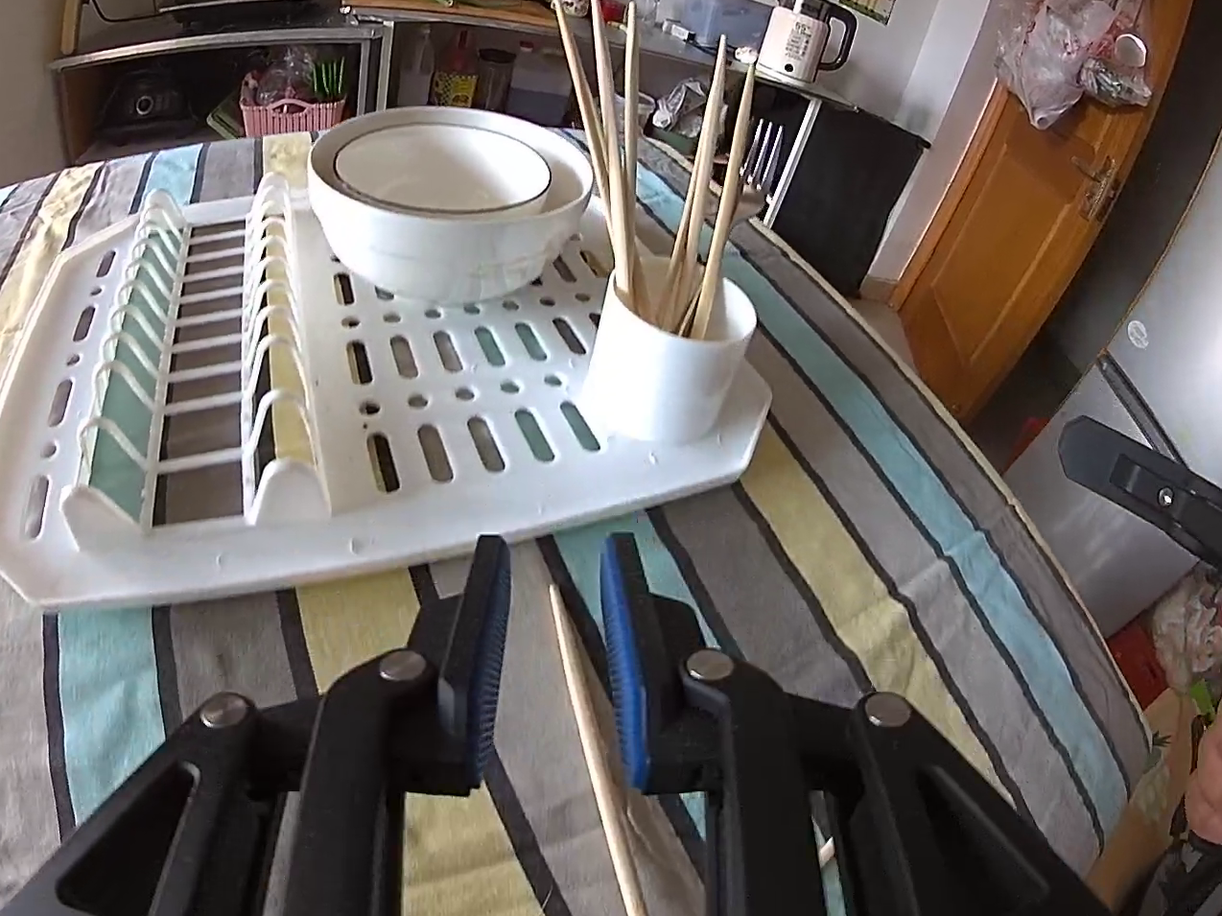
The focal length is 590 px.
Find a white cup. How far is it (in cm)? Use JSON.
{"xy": [653, 383], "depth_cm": 24.6}
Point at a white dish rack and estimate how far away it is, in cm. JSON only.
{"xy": [216, 412], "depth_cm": 23.6}
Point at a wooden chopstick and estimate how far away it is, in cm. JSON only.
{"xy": [610, 803], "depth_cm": 15.9}
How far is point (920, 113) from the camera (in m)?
1.598
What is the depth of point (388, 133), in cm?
31.4
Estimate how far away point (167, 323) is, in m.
0.263
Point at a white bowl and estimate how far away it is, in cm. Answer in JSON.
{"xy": [408, 252], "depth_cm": 25.4}
